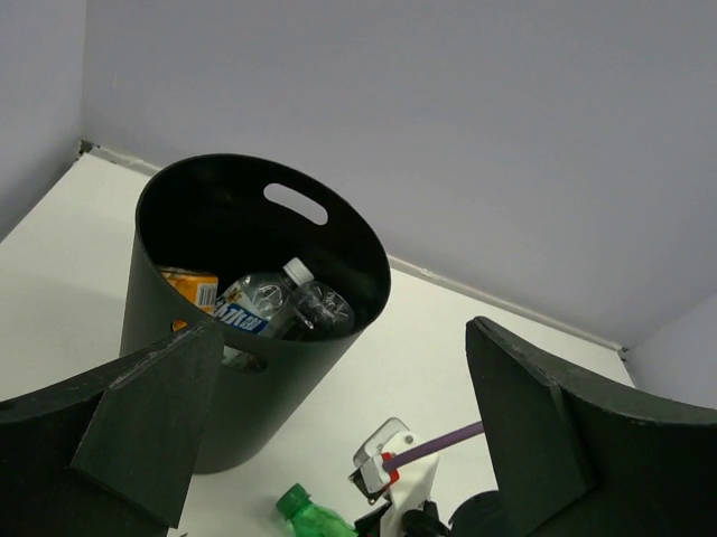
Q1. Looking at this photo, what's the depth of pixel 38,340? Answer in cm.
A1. 43.7

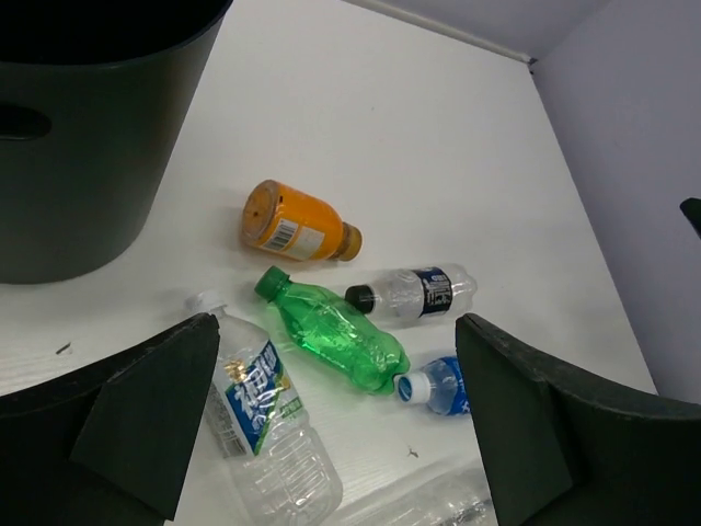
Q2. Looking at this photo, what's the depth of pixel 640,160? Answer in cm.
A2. 77.1

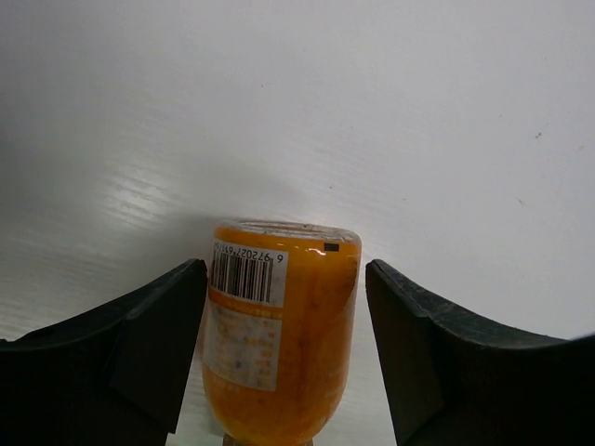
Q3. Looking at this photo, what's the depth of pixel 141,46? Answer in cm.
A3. 16.9

